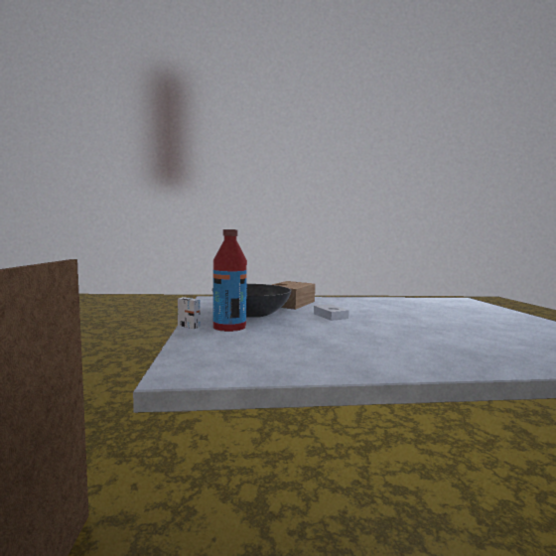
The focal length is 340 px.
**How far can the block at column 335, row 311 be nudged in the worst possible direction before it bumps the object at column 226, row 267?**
20.2 cm

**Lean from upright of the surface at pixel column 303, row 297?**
0°

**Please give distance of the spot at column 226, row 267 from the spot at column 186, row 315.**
13.5 cm

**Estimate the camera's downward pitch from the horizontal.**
7°

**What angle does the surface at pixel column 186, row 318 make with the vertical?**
0°

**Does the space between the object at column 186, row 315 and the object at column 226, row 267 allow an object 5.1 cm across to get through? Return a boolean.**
False

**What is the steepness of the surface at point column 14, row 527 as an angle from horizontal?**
90°

